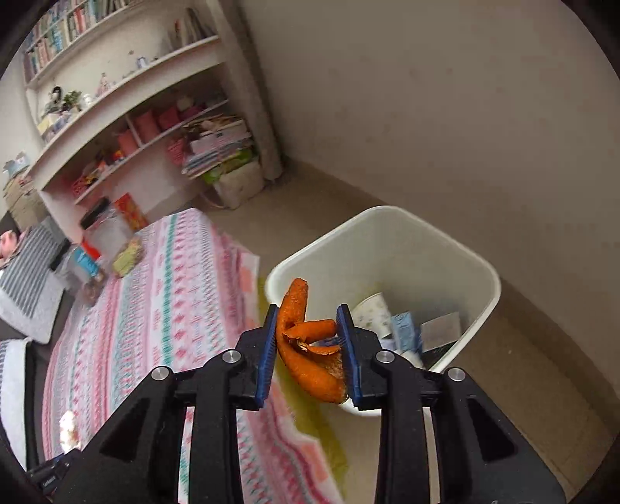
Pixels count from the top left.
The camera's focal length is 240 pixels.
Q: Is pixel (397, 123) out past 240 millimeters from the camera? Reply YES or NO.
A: YES.
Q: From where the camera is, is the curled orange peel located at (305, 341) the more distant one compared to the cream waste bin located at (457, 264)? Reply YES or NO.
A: NO.
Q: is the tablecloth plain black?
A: No, it's pink and white with stripes.
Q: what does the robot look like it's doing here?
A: It looks like it's throwing something away.
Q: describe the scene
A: A room with a cloth-covered table, curved shelves on the far wall and an open bin on the floor, seen past a gripper.
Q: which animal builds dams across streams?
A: Beavers build dams across streams.
